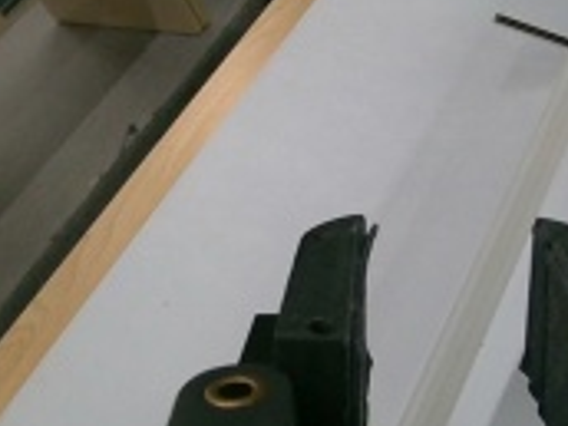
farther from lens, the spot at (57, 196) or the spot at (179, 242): the spot at (57, 196)
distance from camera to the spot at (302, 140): 463 mm
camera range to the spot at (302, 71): 508 mm
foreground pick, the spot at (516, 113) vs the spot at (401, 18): the spot at (516, 113)
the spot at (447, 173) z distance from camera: 397 mm
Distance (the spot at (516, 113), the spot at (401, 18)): 137 mm
